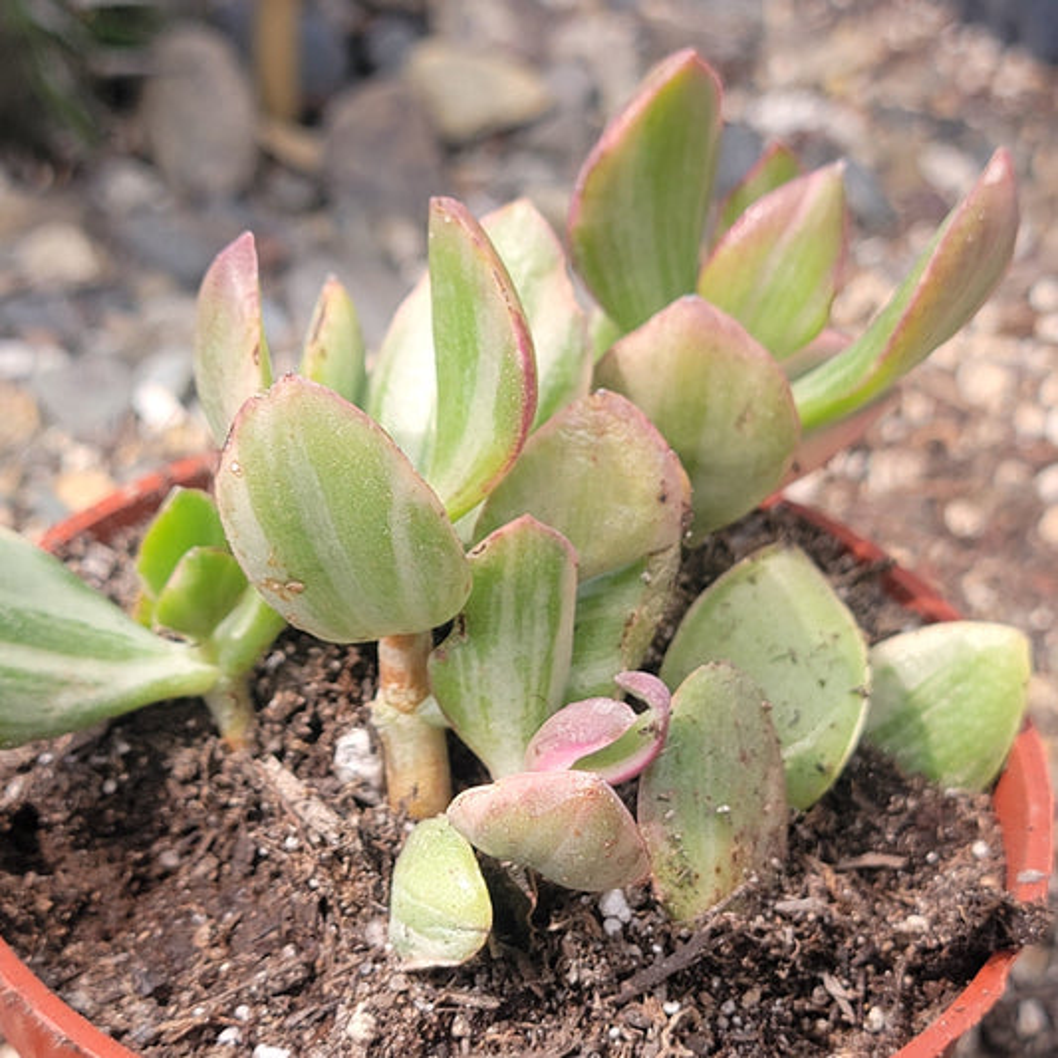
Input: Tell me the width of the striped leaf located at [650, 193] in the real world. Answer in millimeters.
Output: 16
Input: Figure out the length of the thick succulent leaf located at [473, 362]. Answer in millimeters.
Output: 32
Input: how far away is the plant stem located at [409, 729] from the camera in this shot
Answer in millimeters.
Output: 242
